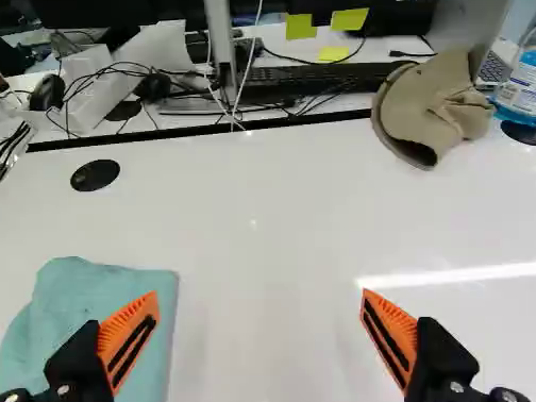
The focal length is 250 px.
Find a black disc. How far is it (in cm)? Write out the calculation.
Position in the image: (96, 174)
Edge pixels: (71, 185), (118, 166)
Size in pixels = sqrt((118 - 71)^2 + (185 - 166)^2) = 51 px
Actual size: about 8.7 cm
Depth = focal length * actual size / size in pixels = 250 * 8.7 / 51 = 42.6 cm
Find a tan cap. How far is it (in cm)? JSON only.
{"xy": [428, 105], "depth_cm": 49.0}
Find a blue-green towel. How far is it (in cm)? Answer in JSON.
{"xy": [78, 291], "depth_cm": 28.7}
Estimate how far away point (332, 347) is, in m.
0.275
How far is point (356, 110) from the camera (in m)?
0.541
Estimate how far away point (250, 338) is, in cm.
28.4
